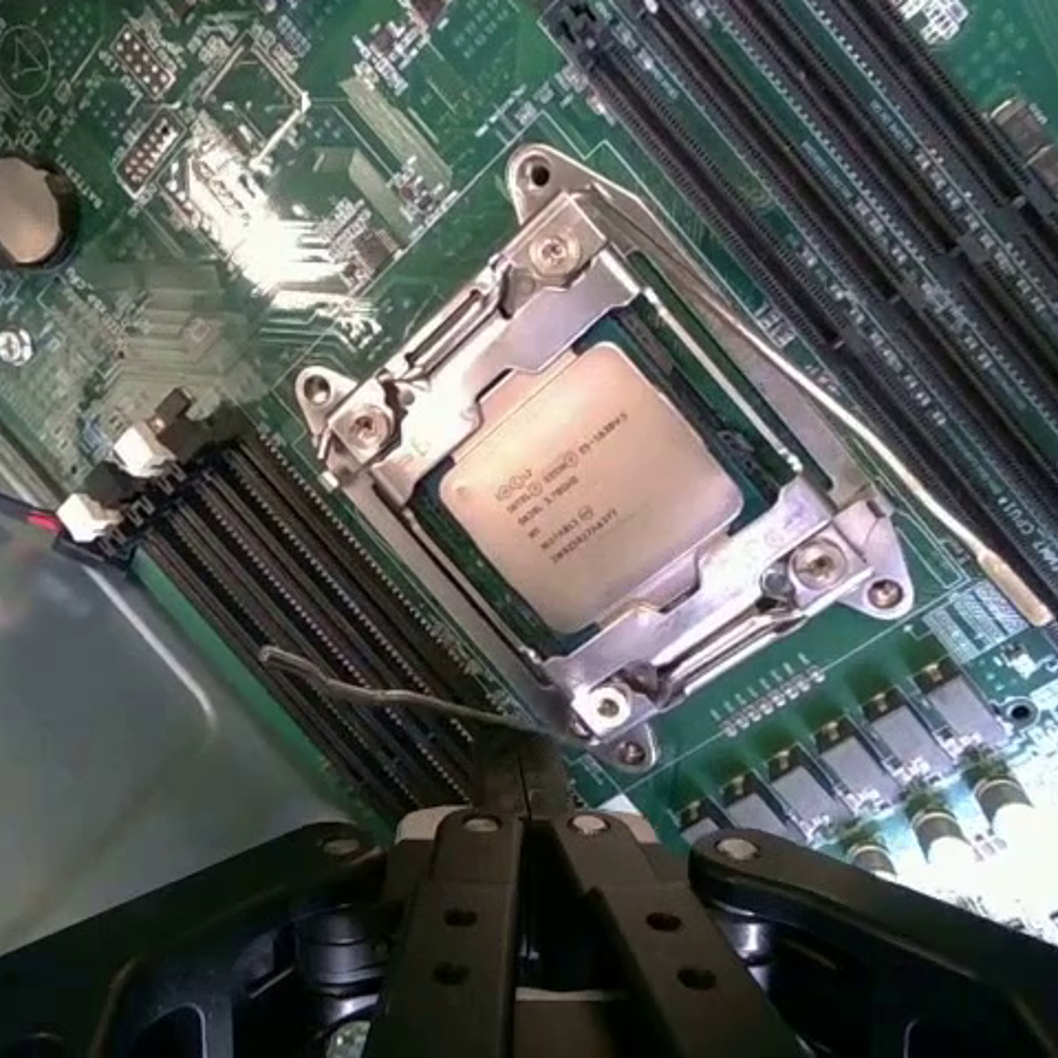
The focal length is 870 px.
In this image, is the cpu narrower than 8 cm? Reply YES or NO.
YES
